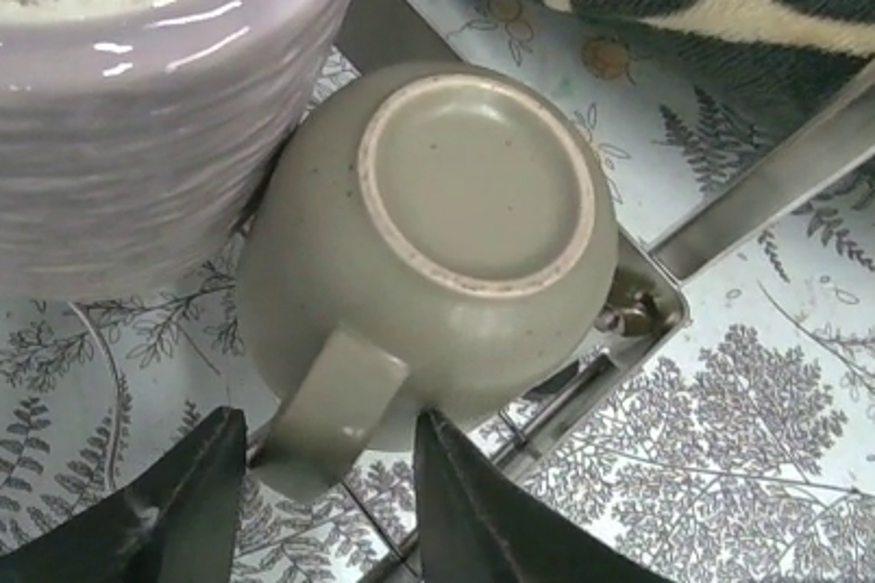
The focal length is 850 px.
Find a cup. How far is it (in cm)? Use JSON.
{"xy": [427, 266], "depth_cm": 12.4}
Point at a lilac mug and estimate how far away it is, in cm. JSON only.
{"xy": [40, 18], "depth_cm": 9.1}
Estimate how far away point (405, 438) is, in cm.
15.0
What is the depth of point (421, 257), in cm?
12.4
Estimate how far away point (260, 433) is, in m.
0.213
